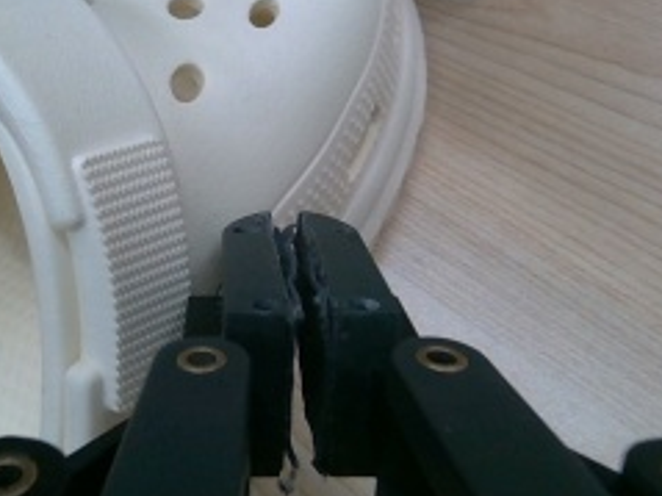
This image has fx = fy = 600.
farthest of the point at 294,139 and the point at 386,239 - The point at 386,239.
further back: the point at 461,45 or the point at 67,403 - The point at 461,45.
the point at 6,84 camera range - 6.6 cm.
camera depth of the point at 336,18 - 11.2 cm.
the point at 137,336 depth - 7.9 cm.
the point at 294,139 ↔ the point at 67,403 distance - 5.8 cm.
